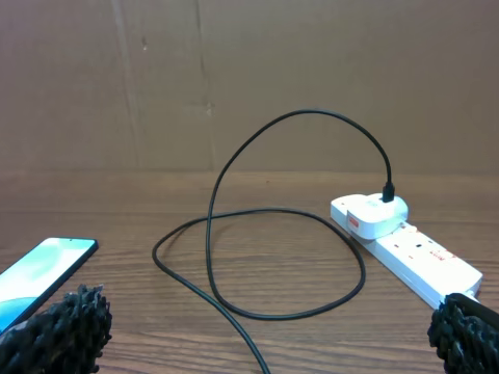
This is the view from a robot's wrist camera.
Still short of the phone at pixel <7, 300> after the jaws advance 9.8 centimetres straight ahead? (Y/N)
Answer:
Y.
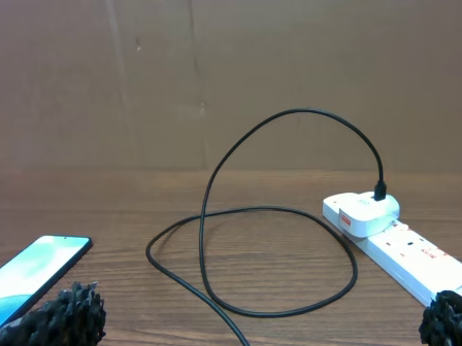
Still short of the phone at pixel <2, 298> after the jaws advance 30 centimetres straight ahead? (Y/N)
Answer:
N.
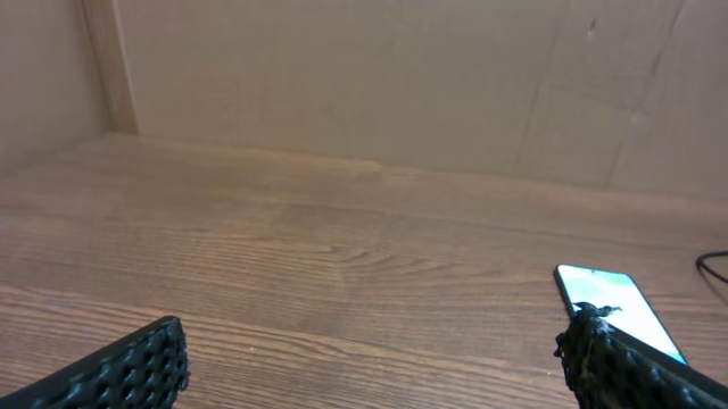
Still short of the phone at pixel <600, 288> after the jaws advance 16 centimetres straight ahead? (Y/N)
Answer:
Y.
